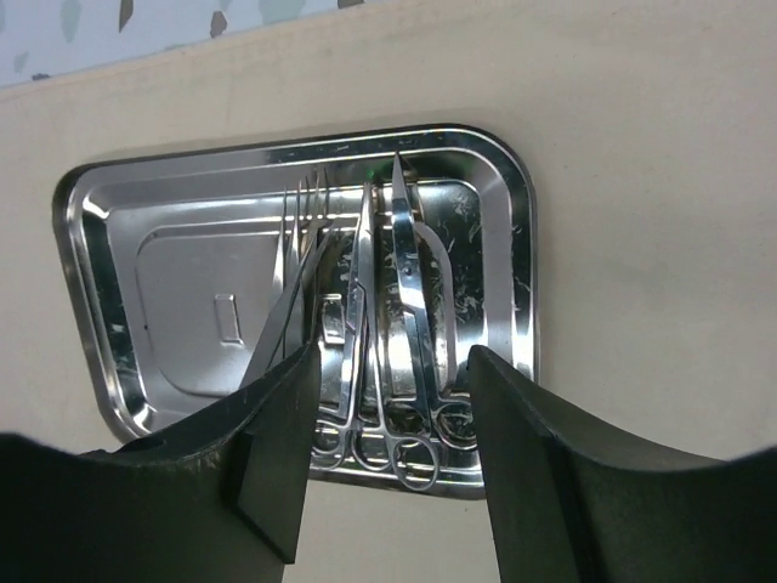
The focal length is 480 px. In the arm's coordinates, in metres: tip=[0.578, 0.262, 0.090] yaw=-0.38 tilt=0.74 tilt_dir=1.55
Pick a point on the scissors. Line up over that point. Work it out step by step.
Scissors: pixel (341, 419)
Going straight down, the gripper lands at: (441, 312)
Gap right in the picture ~ -0.051 m
Gap up in the picture ~ -0.059 m
Picture right, in the arm's axes = (cos(yaw), sin(yaw)) = (cos(-0.38), sin(-0.38)) = (0.929, -0.371)
Picture up, in the arm's axes = (-sin(yaw), cos(yaw)) = (0.371, 0.929)
Move = gap right * picture right + gap up * picture up = -0.051 * (0.929, -0.371) + (-0.059) * (0.371, 0.929) = (-0.069, -0.036) m
Goal = tip + move = (0.578, 0.262) + (-0.069, -0.036) = (0.509, 0.226) m
Distance to move = sqrt((-0.069)**2 + (-0.036)**2) = 0.078 m
Lined up already (within 0.02 m)? 0.078 >= 0.02, so no
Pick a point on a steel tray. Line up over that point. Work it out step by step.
Steel tray: pixel (165, 239)
Going straight down, the gripper lands at: (441, 312)
Gap right in the picture ~ -0.144 m
Gap up in the picture ~ 0.030 m
Picture right, in the arm's axes = (cos(yaw), sin(yaw)) = (cos(-0.38), sin(-0.38)) = (0.929, -0.371)
Picture up, in the arm's axes = (-sin(yaw), cos(yaw)) = (0.371, 0.929)
Move = gap right * picture right + gap up * picture up = -0.144 * (0.929, -0.371) + 0.030 * (0.371, 0.929) = (-0.123, 0.081) m
Goal = tip + move = (0.578, 0.262) + (-0.123, 0.081) = (0.455, 0.343) m
Distance to move = sqrt((-0.123)**2 + 0.081**2) = 0.147 m
Lined up already (within 0.02 m)? 0.147 >= 0.02, so no
